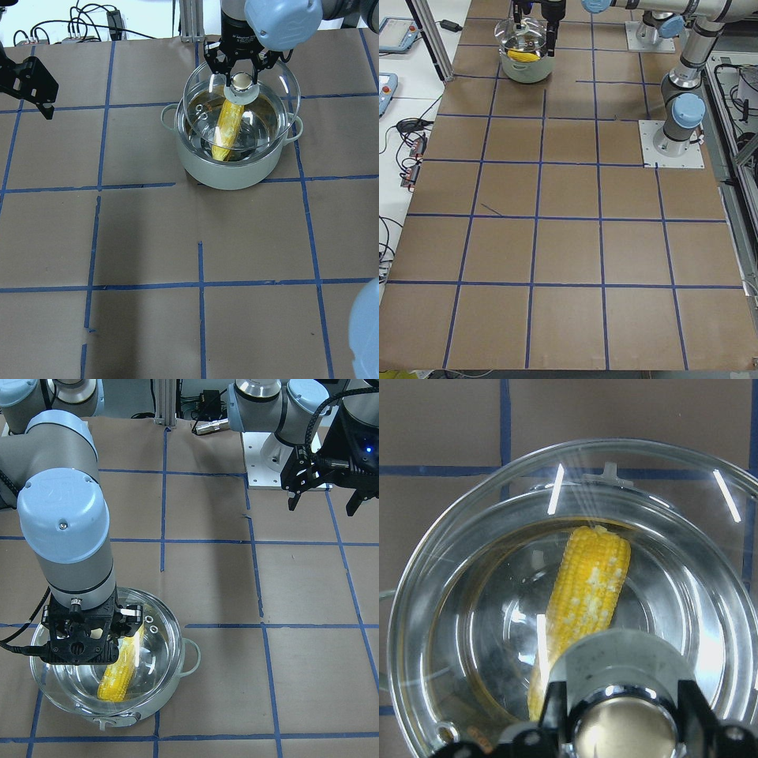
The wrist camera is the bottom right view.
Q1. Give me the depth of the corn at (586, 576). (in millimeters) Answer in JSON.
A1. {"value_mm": 270}

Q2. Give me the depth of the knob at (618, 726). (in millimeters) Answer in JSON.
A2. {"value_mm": 138}

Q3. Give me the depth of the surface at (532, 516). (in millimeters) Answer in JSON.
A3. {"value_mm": 231}

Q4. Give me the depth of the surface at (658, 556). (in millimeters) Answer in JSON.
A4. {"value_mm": 284}

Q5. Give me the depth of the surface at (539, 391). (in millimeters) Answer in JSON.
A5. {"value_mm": 346}

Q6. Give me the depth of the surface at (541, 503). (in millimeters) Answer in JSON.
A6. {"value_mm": 227}

